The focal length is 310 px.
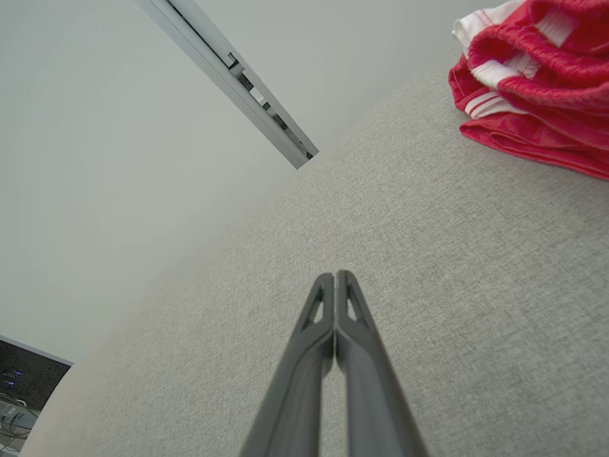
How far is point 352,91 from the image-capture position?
0.645m

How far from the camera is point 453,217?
7.08 inches

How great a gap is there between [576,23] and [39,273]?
3.502ft

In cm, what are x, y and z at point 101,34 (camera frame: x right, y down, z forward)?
(-34.1, -32.7, 57.4)

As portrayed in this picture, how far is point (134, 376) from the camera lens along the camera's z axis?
32.9cm

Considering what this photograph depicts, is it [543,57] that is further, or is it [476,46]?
[476,46]

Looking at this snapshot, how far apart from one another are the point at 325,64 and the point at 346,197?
44.8 centimetres

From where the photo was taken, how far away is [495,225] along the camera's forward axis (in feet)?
0.522

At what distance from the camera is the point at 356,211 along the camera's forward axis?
24.7cm

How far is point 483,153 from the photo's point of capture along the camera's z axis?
0.651 feet

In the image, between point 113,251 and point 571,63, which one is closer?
point 571,63

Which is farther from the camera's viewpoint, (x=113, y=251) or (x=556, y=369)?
(x=113, y=251)

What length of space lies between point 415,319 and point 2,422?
214.4 cm

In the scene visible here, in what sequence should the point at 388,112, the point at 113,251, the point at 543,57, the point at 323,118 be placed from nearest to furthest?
the point at 543,57
the point at 388,112
the point at 323,118
the point at 113,251

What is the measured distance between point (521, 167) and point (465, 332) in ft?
0.336

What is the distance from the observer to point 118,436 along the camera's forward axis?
0.277m

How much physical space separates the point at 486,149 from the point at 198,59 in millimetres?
569

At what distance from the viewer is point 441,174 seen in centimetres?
21.0

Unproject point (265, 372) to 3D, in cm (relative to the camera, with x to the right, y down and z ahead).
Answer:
(-2.6, 9.3, 20.0)

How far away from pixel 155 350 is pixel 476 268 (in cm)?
32.3

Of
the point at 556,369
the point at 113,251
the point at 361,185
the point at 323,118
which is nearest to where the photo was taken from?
the point at 556,369

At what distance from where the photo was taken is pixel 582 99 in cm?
10.7

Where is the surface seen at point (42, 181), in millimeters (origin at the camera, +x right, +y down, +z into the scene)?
(-547, -97, 700)
